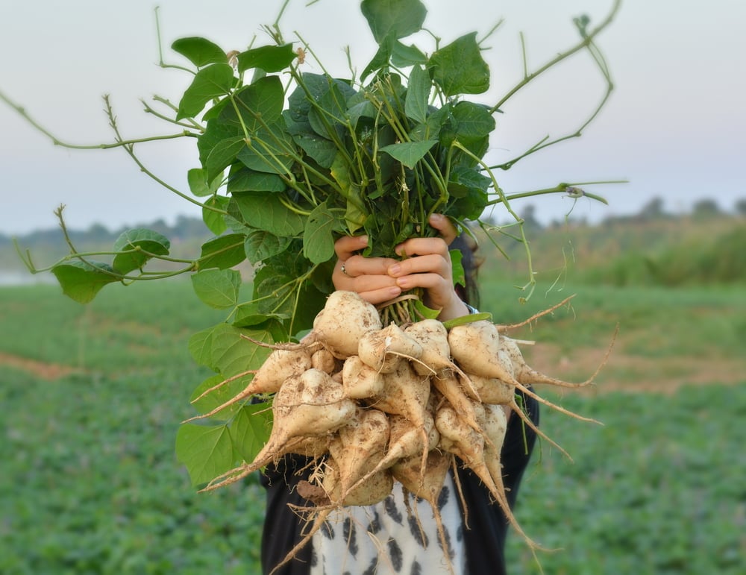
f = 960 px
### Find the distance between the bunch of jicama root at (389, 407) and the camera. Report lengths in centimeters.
roughly 123.1cm

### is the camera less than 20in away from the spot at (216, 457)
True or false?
false

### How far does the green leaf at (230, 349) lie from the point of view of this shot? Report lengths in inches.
roughly 52.3in

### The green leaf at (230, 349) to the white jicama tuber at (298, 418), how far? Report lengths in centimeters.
roughly 19.3cm

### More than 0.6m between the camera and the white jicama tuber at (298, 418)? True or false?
true

